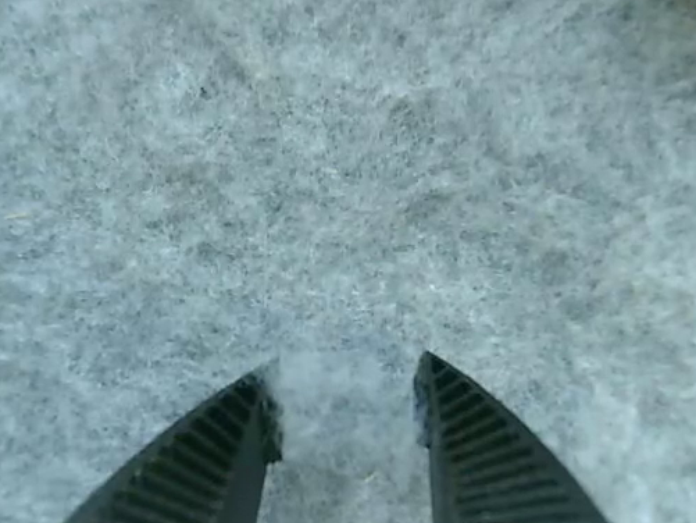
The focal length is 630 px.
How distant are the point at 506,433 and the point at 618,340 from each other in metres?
0.044

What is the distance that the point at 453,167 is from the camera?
134 mm

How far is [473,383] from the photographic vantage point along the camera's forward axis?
4.59 inches

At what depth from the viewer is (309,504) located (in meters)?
0.129

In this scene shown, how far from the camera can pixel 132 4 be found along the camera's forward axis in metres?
0.137

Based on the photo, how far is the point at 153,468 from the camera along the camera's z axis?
0.309 feet

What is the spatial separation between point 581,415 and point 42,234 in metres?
0.119

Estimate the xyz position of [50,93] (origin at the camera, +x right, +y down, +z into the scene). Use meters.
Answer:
(-0.065, -0.036, 0.135)

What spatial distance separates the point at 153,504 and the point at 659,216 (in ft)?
0.363

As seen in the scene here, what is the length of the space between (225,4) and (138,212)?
4.8cm

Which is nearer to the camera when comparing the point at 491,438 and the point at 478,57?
the point at 491,438

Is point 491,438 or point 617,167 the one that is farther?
point 617,167

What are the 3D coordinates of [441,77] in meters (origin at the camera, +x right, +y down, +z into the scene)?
(0.019, -0.039, 0.135)

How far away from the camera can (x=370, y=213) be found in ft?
0.437

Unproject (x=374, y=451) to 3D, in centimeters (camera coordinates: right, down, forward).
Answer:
(0.5, 3.9, 12.9)

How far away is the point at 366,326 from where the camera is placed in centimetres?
13.1

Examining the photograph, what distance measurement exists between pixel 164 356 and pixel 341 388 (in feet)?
0.125

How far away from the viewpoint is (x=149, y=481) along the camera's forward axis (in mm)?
91

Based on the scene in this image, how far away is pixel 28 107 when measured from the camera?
5.32 inches

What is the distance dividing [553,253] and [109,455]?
102 mm
